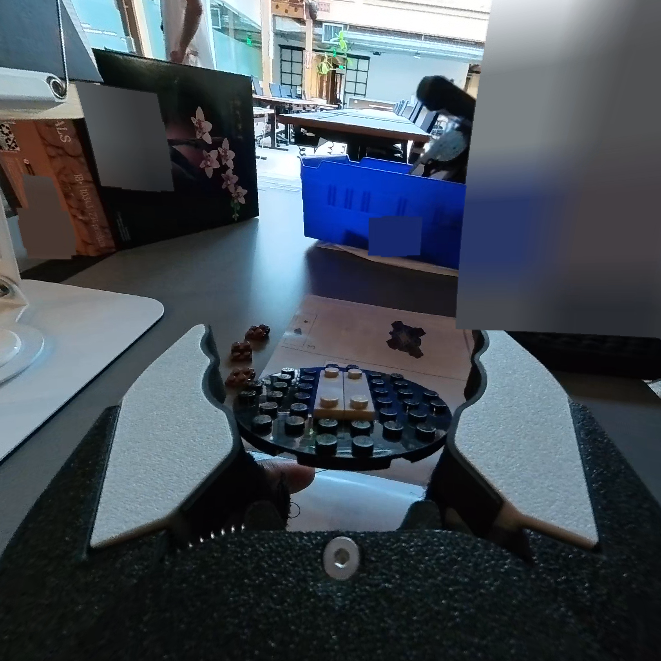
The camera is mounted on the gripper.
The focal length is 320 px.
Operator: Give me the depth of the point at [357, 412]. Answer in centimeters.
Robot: About 10.7 centimeters from the camera.
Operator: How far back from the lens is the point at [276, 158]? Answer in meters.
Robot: The point at [276, 158] sits about 4.809 meters away.
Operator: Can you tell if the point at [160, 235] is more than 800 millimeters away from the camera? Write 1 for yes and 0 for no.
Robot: 0
